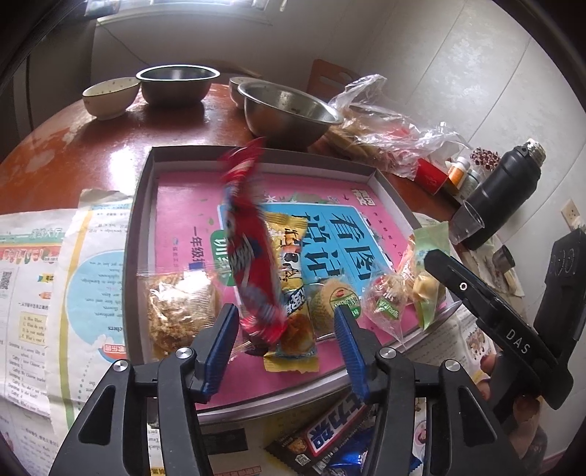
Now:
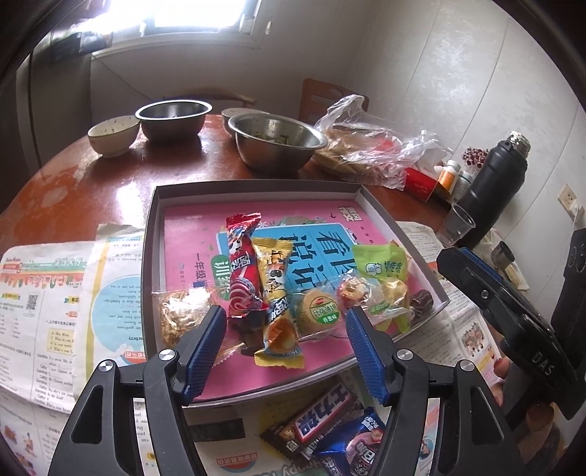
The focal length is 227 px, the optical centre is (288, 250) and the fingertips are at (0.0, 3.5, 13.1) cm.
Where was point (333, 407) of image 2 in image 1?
[349, 415]
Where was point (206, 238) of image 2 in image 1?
[206, 209]
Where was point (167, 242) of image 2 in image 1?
[160, 212]
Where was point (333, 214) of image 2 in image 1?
[346, 195]
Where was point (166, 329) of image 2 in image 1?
[154, 325]
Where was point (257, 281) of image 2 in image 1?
[267, 265]
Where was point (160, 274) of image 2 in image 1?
[149, 250]
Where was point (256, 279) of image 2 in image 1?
[266, 264]
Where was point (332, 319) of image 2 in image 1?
[354, 315]
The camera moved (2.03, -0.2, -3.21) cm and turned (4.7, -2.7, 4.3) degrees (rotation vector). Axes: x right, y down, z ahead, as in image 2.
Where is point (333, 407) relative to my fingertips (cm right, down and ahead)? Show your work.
Same point in image 1: (349, 415)
Lens distortion: too large to triangulate
Depth ≈ 13.8 cm
Right of the camera ≈ 3.4 cm
Down from the camera ≈ 11.7 cm
Offset = (right, down, depth) - fingertips = (3.4, 11.7, 13.8) - (0.0, 3.5, 13.1) = (3.4, 8.2, 0.7) cm
Between the fingers? no
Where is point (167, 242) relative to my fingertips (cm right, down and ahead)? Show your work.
Same point in image 1: (160, 212)
Lens distortion: too large to triangulate
Depth ≈ 20.8 cm
Right of the camera ≈ -12.3 cm
Down from the camera ≈ -0.8 cm
Offset = (right, down, depth) - fingertips = (-12.3, -0.8, 20.8) - (0.0, 3.5, 13.1) = (-12.3, -4.3, 7.7) cm
Between the fingers? no
